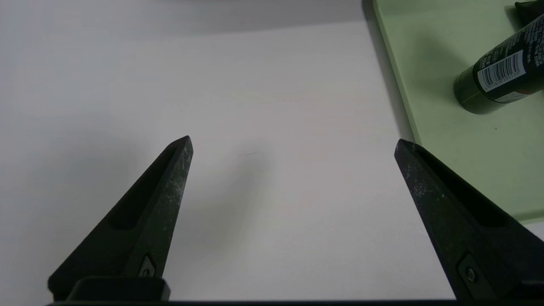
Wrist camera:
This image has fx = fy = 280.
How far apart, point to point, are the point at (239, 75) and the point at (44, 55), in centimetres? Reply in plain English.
About 18.6 cm.

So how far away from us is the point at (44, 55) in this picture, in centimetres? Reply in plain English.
About 25.7 cm from the camera.

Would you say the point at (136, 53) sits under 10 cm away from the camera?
Nope.

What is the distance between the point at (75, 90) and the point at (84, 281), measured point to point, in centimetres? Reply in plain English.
Straight line: 25.3 cm.

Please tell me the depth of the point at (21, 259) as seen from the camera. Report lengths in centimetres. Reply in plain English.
It's about 20.8 cm away.

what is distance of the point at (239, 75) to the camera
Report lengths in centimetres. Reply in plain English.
26.3 cm.

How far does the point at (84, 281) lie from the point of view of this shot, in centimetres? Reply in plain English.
It's 5.7 cm away.

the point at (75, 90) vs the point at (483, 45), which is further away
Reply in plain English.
The point at (483, 45) sits farther back.

